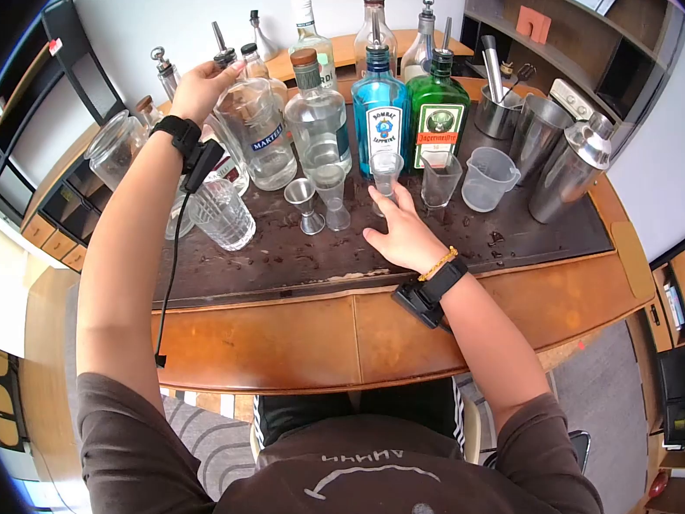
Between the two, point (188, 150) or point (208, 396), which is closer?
point (188, 150)

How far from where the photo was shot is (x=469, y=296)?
0.275m

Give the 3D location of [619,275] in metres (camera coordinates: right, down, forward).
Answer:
(0.533, 0.030, 0.306)

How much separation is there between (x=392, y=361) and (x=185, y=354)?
1.060 feet

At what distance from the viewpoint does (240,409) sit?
0.727m

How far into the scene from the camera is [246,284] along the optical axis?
405 mm

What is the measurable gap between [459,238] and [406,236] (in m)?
0.141

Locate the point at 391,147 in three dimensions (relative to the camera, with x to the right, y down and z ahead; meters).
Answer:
(0.073, -0.171, 0.388)

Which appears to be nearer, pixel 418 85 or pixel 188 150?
pixel 188 150

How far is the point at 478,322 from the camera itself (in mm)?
263

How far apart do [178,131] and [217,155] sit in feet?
0.261

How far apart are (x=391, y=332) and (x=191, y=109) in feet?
1.205

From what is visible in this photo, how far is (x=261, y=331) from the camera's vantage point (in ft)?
1.198

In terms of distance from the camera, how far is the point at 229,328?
37.1cm

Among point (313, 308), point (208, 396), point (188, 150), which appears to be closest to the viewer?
point (188, 150)

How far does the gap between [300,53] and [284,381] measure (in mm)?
434

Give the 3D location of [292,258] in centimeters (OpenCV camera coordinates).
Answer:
(-7.9, 0.2, 41.5)

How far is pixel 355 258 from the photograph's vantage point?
0.396 m

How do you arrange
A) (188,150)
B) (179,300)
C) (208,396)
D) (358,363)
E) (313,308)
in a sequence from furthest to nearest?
(208,396)
(179,300)
(313,308)
(358,363)
(188,150)

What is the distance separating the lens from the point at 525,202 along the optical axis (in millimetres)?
405

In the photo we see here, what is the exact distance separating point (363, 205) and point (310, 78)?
232 millimetres

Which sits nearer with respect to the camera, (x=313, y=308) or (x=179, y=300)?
(x=313, y=308)

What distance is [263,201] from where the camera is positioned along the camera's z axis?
0.474m
